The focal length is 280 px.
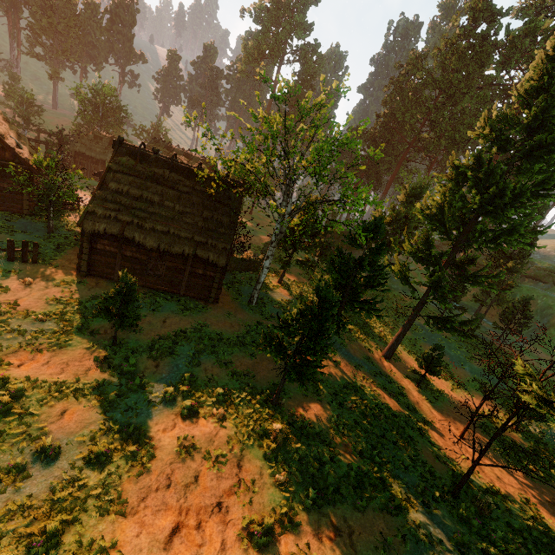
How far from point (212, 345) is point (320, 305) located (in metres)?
6.71

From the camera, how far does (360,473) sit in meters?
10.2

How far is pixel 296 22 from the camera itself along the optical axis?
57.7 metres

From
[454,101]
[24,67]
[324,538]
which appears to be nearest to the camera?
[324,538]

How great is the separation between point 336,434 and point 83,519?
29.9ft

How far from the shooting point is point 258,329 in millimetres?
17656

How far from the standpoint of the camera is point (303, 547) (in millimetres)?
7625

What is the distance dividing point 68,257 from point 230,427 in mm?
15620

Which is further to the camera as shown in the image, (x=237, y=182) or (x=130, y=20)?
(x=130, y=20)

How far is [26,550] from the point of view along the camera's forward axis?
5.59 meters

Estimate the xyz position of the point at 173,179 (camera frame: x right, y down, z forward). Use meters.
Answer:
(-6.75, -6.35, 18.06)

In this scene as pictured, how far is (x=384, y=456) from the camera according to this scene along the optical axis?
11844 millimetres

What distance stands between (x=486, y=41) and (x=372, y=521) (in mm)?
61971

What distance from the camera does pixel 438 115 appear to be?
4394 centimetres

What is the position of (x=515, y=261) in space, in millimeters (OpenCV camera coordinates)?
(30533, -2058, 35594)

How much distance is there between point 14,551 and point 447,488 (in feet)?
45.1

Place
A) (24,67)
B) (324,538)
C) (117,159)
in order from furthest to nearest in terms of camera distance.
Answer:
(24,67) > (117,159) > (324,538)

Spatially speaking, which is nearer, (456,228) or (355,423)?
(355,423)

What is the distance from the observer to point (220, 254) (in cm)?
1744

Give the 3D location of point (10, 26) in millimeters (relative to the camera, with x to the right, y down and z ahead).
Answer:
(-55584, -52331, 57844)

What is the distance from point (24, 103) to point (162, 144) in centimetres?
2972

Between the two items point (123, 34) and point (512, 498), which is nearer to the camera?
point (512, 498)

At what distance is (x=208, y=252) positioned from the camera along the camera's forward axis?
17172mm
